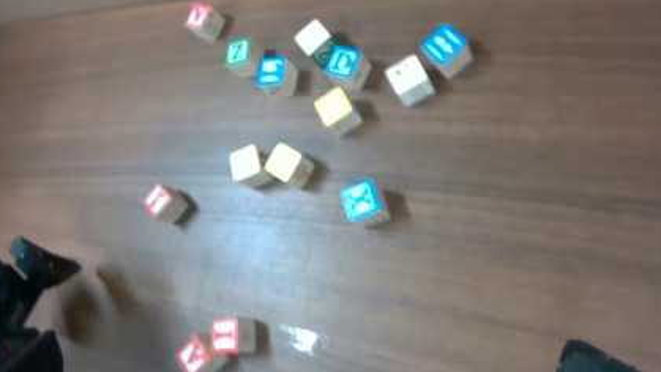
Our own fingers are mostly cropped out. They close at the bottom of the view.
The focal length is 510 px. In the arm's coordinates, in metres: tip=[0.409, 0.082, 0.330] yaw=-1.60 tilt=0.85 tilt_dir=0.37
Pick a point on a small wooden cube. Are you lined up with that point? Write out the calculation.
Small wooden cube: at (287, 164)
Where the gripper would land if lowered vertically: (491, 357)
Error right in the picture ~ -0.163 m
Error up in the picture ~ 0.172 m
Picture right, in the arm's axes = (cos(yaw), sin(yaw)) = (cos(-1.60), sin(-1.60)) = (-0.029, -1.000)
Picture up, in the arm's axes = (-sin(yaw), cos(yaw)) = (1.000, -0.029)
Move = error right * picture right + error up * picture up = -0.163 * (-0.029, -1.000) + 0.172 * (1.000, -0.029) = (0.177, 0.158) m
New position = tip + move = (0.409, 0.082) + (0.177, 0.158) = (0.586, 0.240) m
Length of the move = sqrt(0.177**2 + 0.158**2) = 0.237 m
Lined up (within 0.02 m)? 0.237 >= 0.02, so no
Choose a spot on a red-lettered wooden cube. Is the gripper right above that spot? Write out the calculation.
Red-lettered wooden cube: at (235, 330)
Where the gripper would land if lowered vertically: (491, 357)
Error right in the picture ~ -0.214 m
Error up in the picture ~ 0.023 m
Picture right, in the arm's axes = (cos(yaw), sin(yaw)) = (cos(-1.60), sin(-1.60)) = (-0.029, -1.000)
Picture up, in the arm's axes = (-sin(yaw), cos(yaw)) = (1.000, -0.029)
Move = error right * picture right + error up * picture up = -0.214 * (-0.029, -1.000) + 0.023 * (1.000, -0.029) = (0.029, 0.213) m
New position = tip + move = (0.409, 0.082) + (0.029, 0.213) = (0.438, 0.295) m
Length of the move = sqrt(0.029**2 + 0.213**2) = 0.215 m
Lined up (within 0.02 m)? 0.215 >= 0.02, so no
